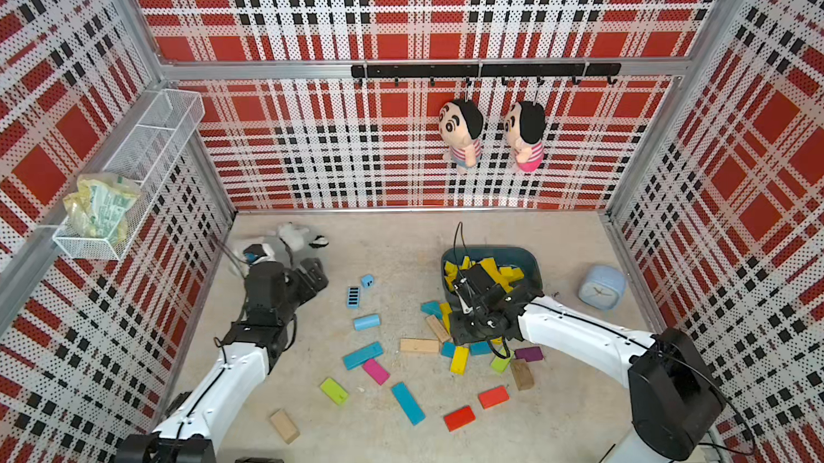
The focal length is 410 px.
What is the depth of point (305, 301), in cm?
78.4
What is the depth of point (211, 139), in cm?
107.8
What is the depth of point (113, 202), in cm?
64.5
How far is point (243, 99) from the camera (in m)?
0.99
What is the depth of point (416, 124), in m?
1.06
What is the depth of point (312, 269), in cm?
77.8
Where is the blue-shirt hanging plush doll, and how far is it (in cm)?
(460, 121), 92.6 cm
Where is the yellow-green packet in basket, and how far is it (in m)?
(100, 204), 0.637 m
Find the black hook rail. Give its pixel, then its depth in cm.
(359, 72), 89.7 cm
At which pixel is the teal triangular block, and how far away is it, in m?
(433, 307), 0.996 m
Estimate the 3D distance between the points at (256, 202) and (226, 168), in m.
0.14
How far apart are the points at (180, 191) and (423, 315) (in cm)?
69.1
